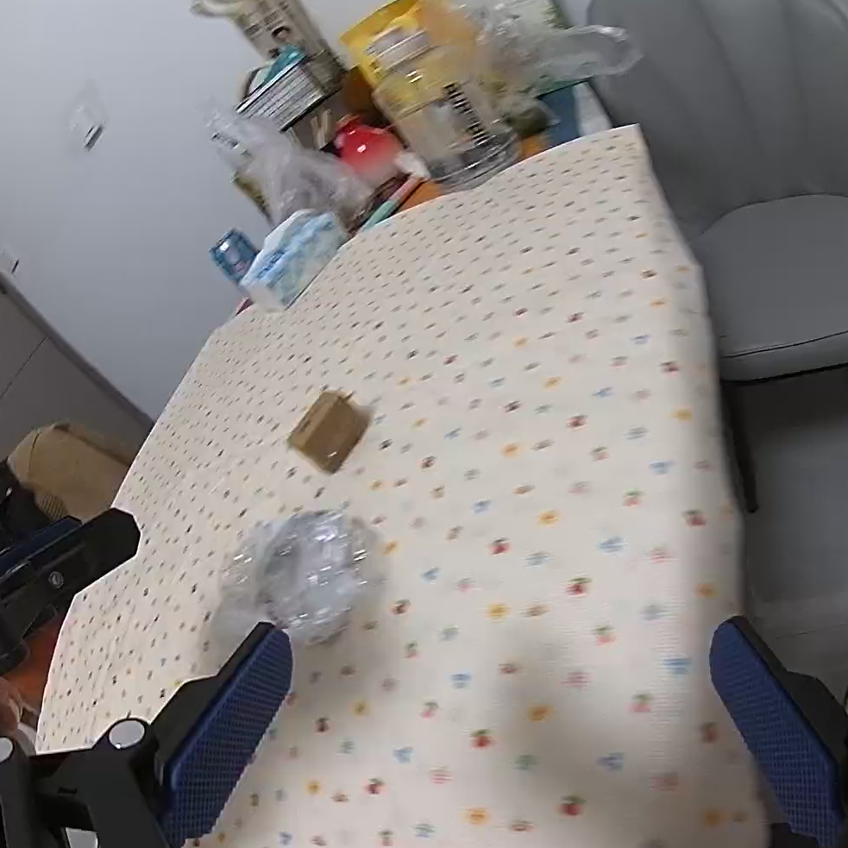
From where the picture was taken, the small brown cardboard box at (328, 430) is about 334 millimetres away.
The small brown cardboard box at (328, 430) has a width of 39 millimetres.
